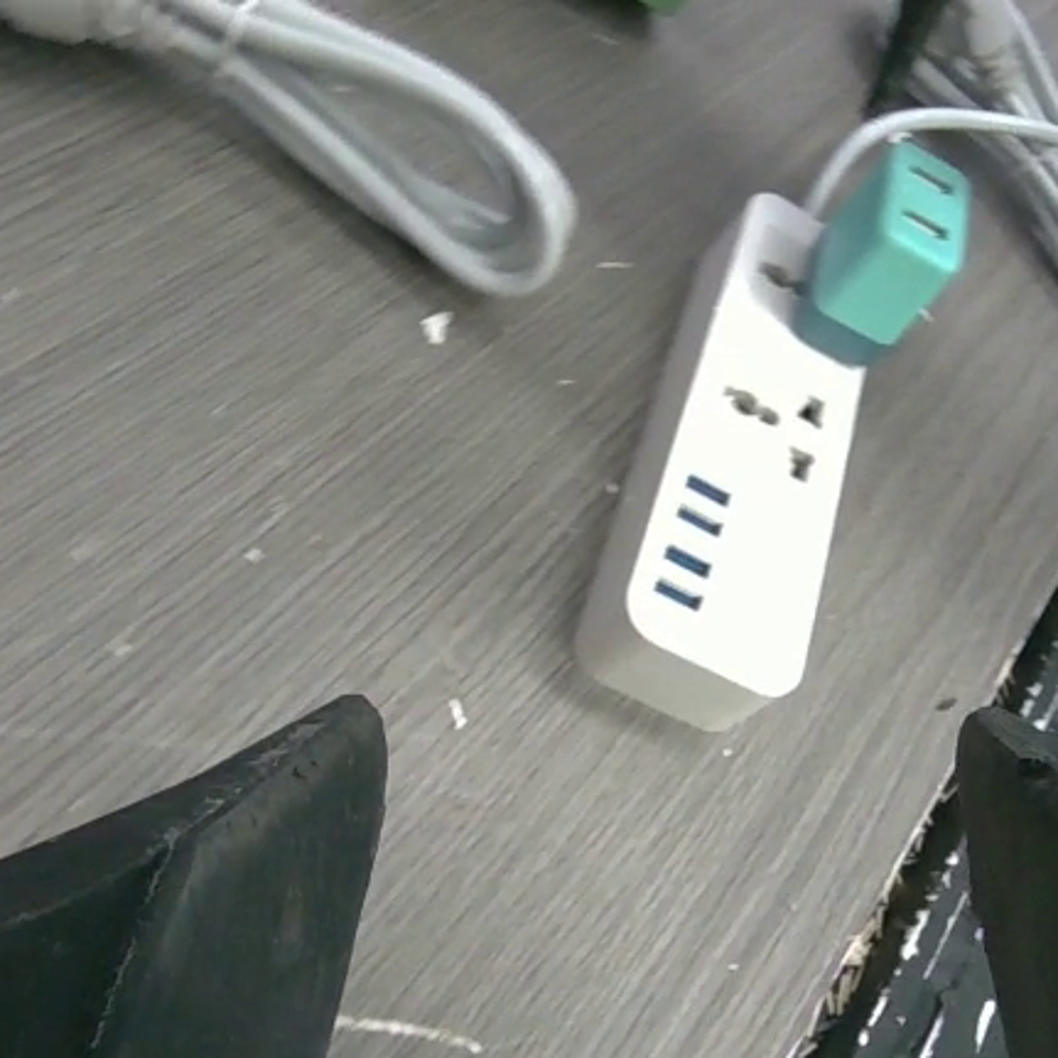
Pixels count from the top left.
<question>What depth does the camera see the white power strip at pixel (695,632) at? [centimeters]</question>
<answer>24.8</answer>
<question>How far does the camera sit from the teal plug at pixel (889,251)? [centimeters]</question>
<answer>26.7</answer>
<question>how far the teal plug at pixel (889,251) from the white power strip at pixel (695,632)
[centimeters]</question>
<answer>10.9</answer>
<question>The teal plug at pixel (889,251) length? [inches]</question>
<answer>2.3</answer>
